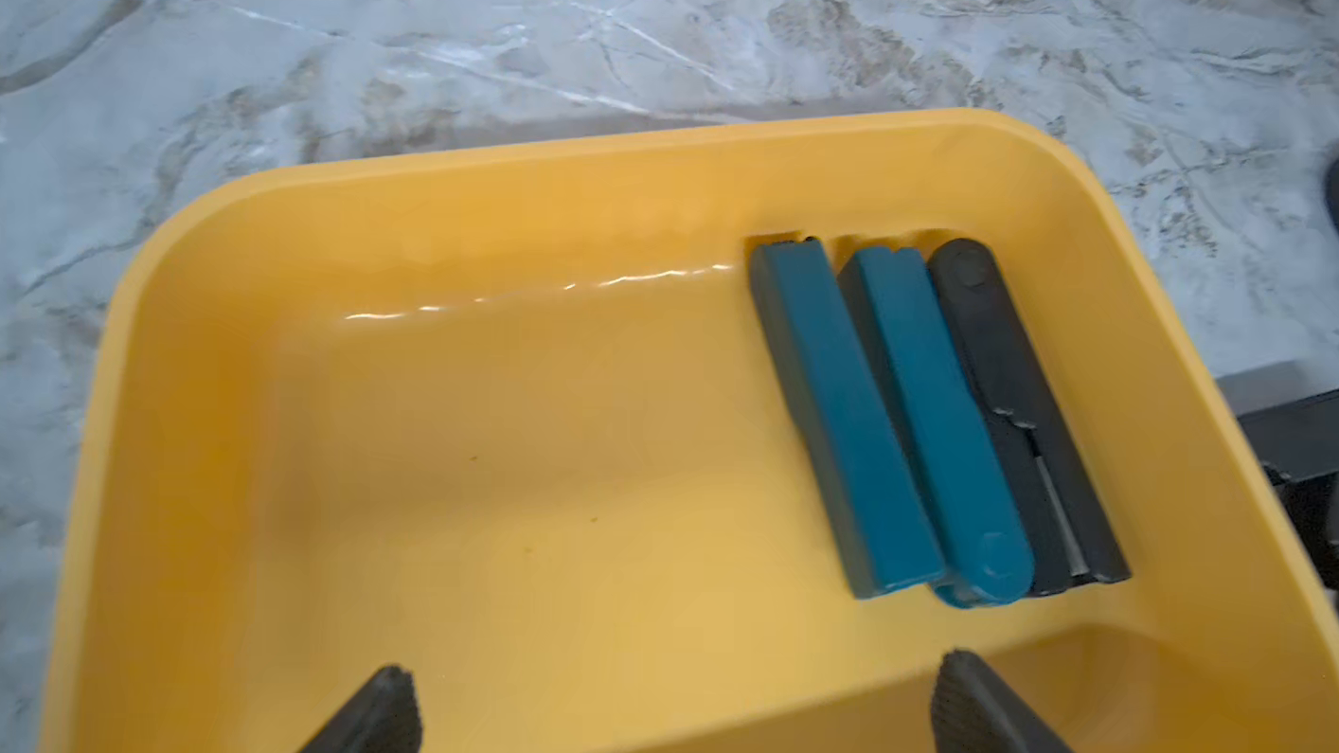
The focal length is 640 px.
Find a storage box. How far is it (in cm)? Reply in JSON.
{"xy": [552, 167], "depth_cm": 22.4}
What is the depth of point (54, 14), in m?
0.31
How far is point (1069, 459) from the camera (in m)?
0.24
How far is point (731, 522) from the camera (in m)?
0.24
